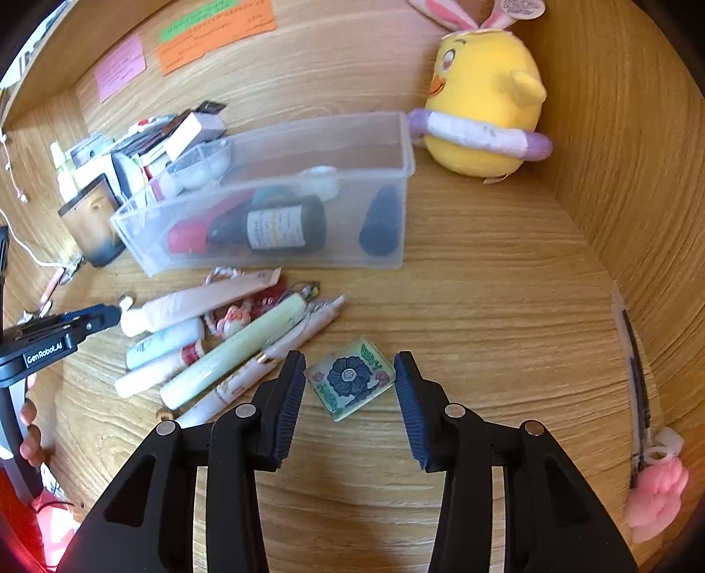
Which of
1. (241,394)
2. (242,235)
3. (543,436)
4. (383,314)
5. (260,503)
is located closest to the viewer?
(543,436)

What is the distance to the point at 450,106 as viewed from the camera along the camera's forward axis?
0.191m

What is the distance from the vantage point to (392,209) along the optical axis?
147 mm

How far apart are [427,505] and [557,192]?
310 millimetres

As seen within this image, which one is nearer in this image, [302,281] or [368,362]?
[368,362]

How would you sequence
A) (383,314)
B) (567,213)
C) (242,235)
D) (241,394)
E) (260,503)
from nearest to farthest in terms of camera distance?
(260,503) → (241,394) → (383,314) → (242,235) → (567,213)

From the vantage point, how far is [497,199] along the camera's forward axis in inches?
9.05

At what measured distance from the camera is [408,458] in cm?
10.5

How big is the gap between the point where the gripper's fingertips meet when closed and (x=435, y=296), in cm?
7.3

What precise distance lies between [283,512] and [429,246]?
0.194 meters

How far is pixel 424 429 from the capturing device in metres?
0.070

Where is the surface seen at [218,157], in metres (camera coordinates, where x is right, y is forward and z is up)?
(-0.162, 0.284, 0.171)

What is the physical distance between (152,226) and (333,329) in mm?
173

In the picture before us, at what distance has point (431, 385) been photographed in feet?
0.291

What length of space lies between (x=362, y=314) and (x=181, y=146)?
358 mm

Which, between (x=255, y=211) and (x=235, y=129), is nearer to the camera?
(x=255, y=211)

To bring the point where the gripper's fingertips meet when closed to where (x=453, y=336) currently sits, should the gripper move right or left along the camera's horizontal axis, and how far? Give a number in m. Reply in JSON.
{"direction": "right", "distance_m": 0.059}

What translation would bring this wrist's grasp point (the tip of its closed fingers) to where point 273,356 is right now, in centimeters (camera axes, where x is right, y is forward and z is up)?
(-4.1, 1.3, 0.2)

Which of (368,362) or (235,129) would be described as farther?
(235,129)

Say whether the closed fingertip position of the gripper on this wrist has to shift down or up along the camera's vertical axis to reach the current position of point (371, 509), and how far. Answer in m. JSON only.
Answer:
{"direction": "down", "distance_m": 0.058}

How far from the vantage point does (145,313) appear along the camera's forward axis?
0.557 feet

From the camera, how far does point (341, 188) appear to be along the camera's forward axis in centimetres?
14.0

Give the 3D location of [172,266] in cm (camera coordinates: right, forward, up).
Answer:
(-16.9, 22.3, 2.5)

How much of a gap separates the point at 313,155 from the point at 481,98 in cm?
18.7

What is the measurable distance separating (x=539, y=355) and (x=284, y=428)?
0.453ft

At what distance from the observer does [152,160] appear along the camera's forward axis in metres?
0.287

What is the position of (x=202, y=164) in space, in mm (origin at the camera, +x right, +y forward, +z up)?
(-187, 288, 166)
